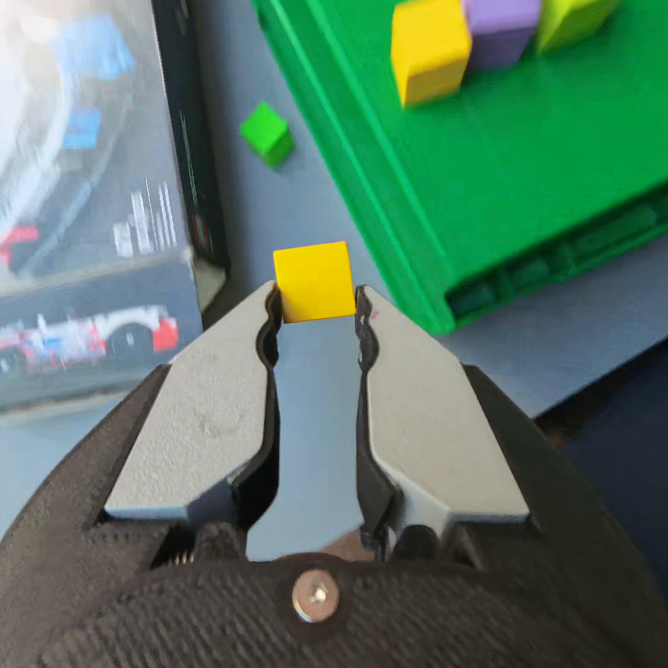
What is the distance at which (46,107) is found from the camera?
22.4cm

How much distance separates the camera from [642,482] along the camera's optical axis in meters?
0.18

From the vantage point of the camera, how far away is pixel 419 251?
19.9cm

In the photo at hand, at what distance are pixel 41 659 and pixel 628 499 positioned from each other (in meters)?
0.22

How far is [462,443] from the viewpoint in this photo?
0.249 ft

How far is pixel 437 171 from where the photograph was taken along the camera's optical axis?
0.18 m

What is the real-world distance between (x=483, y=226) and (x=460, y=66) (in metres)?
0.07

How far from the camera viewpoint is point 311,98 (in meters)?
0.26

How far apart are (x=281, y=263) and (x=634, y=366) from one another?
0.27 metres

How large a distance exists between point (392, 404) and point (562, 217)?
140 millimetres

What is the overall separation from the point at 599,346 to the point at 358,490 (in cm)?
25.5

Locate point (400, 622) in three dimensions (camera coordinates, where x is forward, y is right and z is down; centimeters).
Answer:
(4.9, 0.8, 3.5)

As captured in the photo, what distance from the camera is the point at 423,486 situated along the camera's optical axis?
0.223ft

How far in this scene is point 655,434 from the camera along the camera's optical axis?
19.4cm

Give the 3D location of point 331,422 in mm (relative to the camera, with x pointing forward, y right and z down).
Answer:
(280, -2, 63)

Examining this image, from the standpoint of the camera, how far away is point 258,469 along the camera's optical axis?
71mm

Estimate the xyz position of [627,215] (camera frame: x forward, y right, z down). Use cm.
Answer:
(21.3, 15.7, -6.4)
